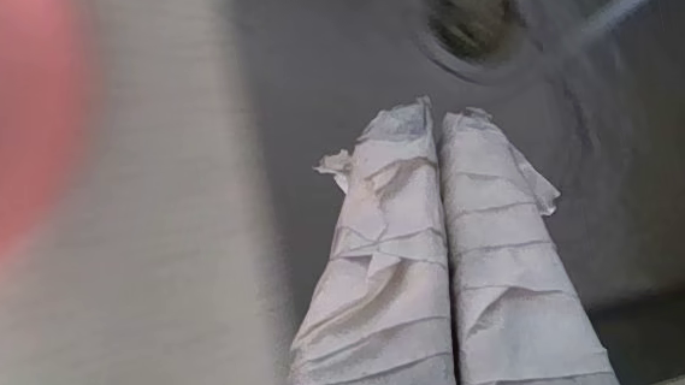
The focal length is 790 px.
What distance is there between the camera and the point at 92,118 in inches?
14.94

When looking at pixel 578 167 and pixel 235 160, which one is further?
pixel 578 167

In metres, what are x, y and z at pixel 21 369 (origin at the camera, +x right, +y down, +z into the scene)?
(-0.147, 0.080, 0.355)

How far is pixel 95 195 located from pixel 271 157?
27.8 centimetres

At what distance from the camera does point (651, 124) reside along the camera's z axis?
0.761 m

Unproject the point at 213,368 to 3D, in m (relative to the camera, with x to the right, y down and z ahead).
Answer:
(-0.062, 0.085, 0.377)

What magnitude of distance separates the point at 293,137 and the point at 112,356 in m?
0.322

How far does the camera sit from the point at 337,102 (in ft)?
2.207

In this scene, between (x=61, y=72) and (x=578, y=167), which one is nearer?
(x=61, y=72)

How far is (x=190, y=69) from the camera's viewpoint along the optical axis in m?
0.394

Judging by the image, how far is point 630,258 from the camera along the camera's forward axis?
73.1cm

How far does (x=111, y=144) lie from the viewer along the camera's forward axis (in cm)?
38.0

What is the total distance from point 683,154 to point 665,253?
103 mm

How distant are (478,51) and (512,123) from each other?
0.246ft

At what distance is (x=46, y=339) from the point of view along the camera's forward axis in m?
0.360

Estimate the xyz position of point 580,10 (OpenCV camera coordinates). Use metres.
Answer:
(0.236, -0.182, 0.758)

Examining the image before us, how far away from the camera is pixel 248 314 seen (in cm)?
38.5

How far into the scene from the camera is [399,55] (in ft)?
2.286

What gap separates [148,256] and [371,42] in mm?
375

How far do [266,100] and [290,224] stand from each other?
10.7 centimetres
